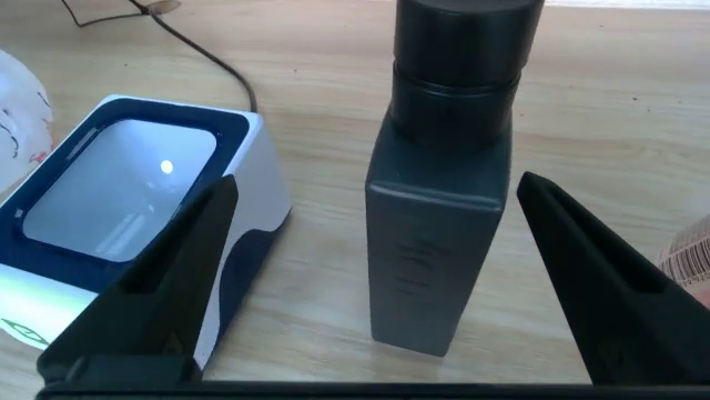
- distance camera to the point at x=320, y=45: 37 centimetres
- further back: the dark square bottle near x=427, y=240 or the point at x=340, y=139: The point at x=340, y=139
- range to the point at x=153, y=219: 15 centimetres
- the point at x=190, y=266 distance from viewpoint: 9 centimetres
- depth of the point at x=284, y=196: 20 centimetres
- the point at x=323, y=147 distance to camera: 26 centimetres
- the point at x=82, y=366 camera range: 6 centimetres
